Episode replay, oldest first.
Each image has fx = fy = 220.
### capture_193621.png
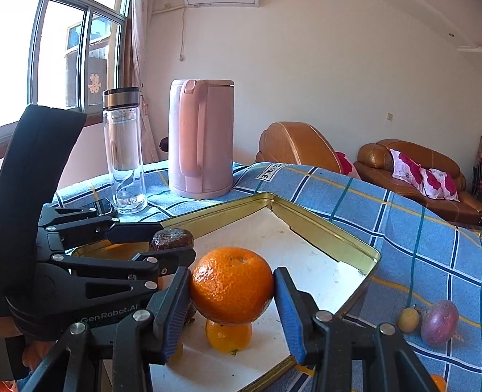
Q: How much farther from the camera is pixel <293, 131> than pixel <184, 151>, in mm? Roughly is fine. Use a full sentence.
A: Seen from the camera, pixel <293, 131> lies further off than pixel <184, 151> by about 1022 millimetres.
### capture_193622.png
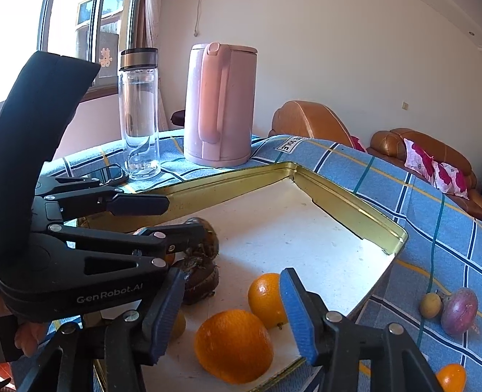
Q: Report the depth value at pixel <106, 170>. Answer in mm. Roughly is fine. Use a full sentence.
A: The distance from the camera to pixel <106, 170> is 352 millimetres.
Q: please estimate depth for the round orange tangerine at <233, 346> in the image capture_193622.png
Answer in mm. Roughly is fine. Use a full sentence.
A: Relative to the camera, the round orange tangerine at <233, 346> in the image capture_193622.png sits at a depth of 93 millimetres.
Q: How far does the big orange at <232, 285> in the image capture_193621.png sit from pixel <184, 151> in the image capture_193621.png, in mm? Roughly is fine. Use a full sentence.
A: The distance from pixel <184, 151> in the image capture_193621.png to the big orange at <232, 285> in the image capture_193621.png is 274 millimetres.
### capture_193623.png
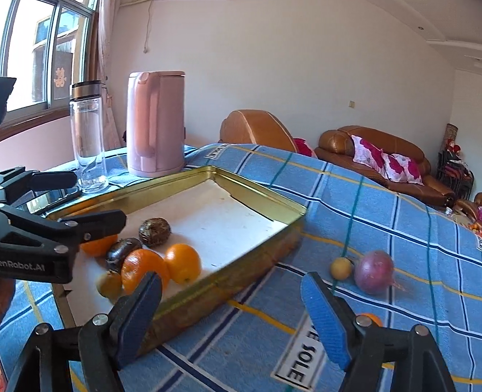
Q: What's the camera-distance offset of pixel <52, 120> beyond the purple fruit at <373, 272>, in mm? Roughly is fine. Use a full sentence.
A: Pixel <52, 120> is more remote from the camera than the purple fruit at <373, 272> by 906 millimetres.
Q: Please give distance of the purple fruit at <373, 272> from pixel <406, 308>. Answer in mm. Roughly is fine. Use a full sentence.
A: The purple fruit at <373, 272> and pixel <406, 308> are 76 millimetres apart.
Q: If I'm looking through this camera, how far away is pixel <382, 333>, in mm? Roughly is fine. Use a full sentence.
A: Relative to the camera, pixel <382, 333> sits at a depth of 60 millimetres.
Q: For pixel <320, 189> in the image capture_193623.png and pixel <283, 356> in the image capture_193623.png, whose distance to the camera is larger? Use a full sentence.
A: Ranking pixel <320, 189> in the image capture_193623.png and pixel <283, 356> in the image capture_193623.png by depth, the farther comes out as pixel <320, 189> in the image capture_193623.png.
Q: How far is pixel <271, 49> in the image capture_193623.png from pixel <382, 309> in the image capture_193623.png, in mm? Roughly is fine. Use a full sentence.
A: Pixel <271, 49> in the image capture_193623.png and pixel <382, 309> in the image capture_193623.png are 2615 millimetres apart.
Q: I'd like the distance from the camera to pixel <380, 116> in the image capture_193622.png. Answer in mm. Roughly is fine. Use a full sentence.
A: Pixel <380, 116> in the image capture_193622.png lies at roughly 2139 millimetres from the camera.
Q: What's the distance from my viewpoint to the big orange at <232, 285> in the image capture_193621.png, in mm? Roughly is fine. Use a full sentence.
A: Seen from the camera, the big orange at <232, 285> in the image capture_193621.png lies at a depth of 96 millimetres.
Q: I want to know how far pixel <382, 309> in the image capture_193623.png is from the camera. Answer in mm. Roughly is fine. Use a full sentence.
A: From where the picture was taken, pixel <382, 309> in the image capture_193623.png is about 186 millimetres away.
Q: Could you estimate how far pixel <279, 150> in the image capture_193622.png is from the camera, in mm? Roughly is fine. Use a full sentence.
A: Along the camera's viewing axis, pixel <279, 150> in the image capture_193622.png is 415 millimetres out.
